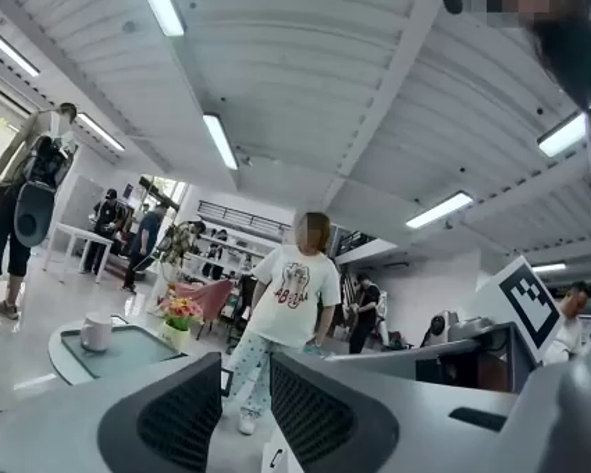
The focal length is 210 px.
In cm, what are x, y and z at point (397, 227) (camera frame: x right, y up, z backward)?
(217.3, 20.6, -446.2)

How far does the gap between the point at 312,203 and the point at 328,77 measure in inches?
111.87

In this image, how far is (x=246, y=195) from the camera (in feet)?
14.873

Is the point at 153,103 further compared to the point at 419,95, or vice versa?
the point at 153,103

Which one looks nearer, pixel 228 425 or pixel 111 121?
pixel 228 425

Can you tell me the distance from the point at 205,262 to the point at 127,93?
3210 mm

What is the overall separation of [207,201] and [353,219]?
3371 mm

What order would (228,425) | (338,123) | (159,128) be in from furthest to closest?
(159,128)
(338,123)
(228,425)

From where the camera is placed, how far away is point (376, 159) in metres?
2.689

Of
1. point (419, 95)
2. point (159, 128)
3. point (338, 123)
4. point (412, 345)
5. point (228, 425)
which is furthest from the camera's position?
point (412, 345)

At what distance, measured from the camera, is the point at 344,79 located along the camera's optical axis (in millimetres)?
1722

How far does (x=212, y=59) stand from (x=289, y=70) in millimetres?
785

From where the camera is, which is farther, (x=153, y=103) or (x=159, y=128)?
(x=159, y=128)

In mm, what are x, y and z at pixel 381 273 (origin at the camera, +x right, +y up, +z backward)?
(2727, -1119, -6542)

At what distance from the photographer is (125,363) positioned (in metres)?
0.382

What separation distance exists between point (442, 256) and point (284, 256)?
479.8 centimetres

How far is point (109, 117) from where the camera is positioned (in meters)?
2.332

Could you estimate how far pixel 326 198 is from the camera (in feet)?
13.092

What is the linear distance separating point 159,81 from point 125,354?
2.967 meters

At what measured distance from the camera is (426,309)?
15.127ft

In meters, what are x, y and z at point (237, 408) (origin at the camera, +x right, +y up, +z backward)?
(-0.388, -1.324, -1.273)

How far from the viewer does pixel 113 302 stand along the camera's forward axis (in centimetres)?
203.1

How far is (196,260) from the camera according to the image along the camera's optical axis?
3.737 meters
